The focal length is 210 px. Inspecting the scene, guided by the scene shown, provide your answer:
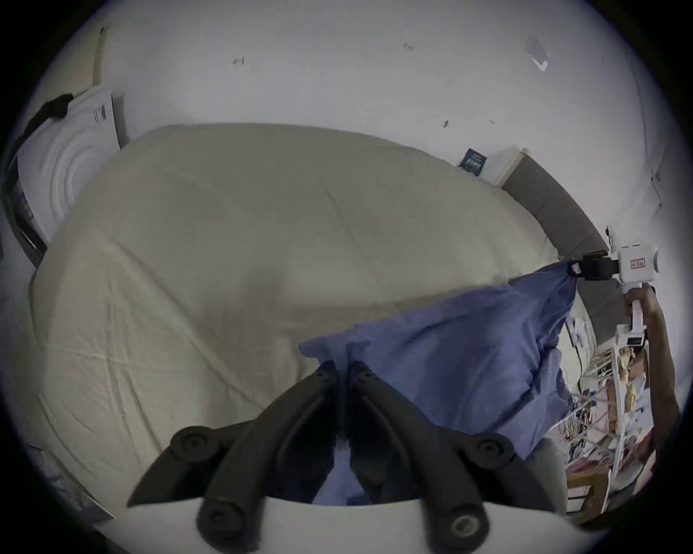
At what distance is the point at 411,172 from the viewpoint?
0.59m

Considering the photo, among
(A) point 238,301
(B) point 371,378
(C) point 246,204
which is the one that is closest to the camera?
(B) point 371,378

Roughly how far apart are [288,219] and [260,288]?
13.6 cm

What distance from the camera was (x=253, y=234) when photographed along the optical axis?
0.28 metres

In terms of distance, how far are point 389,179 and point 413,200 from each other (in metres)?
0.10

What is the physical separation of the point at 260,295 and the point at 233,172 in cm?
31.3

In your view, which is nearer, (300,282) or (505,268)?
(300,282)

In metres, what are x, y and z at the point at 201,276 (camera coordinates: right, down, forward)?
(-0.192, -0.002, 0.227)

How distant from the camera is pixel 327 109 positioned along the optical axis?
2.191 ft

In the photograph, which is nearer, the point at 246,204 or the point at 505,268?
the point at 246,204

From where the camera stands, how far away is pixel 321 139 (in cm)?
58.3

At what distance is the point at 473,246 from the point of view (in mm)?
446

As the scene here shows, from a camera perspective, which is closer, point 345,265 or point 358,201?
point 345,265

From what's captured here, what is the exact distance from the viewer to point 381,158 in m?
0.60

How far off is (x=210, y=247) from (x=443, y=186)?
698mm

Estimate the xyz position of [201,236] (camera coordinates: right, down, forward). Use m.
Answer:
(-0.222, -0.063, 0.257)

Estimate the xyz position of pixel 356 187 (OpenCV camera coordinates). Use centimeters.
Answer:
(2.2, -20.4, 43.5)

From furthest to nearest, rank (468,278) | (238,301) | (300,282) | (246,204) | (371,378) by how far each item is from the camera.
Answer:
(468,278), (246,204), (300,282), (238,301), (371,378)

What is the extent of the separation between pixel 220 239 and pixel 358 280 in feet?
0.71

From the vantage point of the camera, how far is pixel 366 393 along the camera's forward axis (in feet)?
0.24

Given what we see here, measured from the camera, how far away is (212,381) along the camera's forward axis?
17.0 centimetres

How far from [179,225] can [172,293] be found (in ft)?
0.42

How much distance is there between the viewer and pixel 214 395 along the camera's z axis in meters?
0.16
